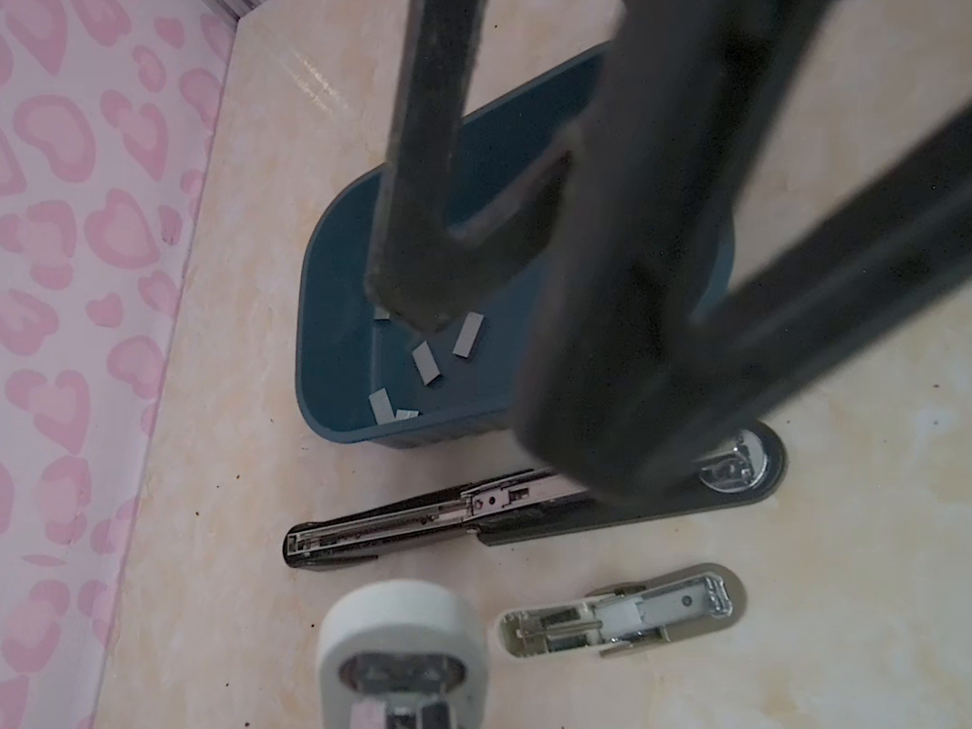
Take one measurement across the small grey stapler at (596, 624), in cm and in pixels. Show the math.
True span: about 11.0 cm
Endpoints: (504, 648), (744, 588)
Span in the image = sqrt((744 - 504)^2 + (648 - 588)^2) = 247 px
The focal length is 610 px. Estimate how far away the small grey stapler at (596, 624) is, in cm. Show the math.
Distance from the camera = focal length * true span / span in the image = 610 * 11.0 / 247 = 27.2 cm
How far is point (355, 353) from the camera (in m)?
0.42
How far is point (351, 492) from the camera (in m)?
0.42
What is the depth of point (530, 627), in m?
0.27
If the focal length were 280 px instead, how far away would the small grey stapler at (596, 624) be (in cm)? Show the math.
Distance from the camera = focal length * true span / span in the image = 280 * 11.0 / 247 = 12.5 cm
